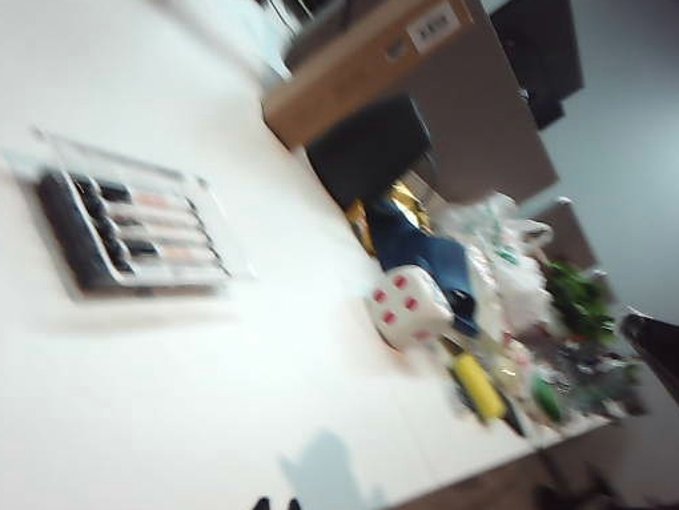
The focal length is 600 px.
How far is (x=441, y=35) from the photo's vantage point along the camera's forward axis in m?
0.79

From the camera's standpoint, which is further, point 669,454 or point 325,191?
point 669,454

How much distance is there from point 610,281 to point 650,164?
0.69 metres

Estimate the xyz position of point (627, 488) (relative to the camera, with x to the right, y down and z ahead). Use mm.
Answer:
(1457, 1179, 3035)

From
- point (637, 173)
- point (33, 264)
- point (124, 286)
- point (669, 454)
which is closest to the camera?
point (33, 264)

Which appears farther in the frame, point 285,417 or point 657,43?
point 657,43

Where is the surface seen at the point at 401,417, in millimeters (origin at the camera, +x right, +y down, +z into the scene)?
(70, 183, 675)

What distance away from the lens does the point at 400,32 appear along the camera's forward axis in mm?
778

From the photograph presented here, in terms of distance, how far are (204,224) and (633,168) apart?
3.38 m

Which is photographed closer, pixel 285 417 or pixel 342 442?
pixel 285 417

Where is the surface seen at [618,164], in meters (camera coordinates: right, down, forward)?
(1.551, -0.502, 3.416)

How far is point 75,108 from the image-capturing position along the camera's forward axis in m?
0.46

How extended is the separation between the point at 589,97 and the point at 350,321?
333.9cm

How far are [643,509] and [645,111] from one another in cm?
218.6

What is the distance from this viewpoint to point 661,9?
11.708ft

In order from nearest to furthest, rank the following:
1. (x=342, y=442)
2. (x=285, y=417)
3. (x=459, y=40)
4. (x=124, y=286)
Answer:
(x=124, y=286)
(x=285, y=417)
(x=342, y=442)
(x=459, y=40)

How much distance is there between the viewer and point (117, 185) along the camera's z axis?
418 mm

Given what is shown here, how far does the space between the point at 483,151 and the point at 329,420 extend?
108.6 cm

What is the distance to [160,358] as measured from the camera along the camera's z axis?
0.39m

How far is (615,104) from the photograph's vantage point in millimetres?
3507

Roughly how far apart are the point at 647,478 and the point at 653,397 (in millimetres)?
407

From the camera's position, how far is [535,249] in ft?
6.01

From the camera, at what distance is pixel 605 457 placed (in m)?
3.10
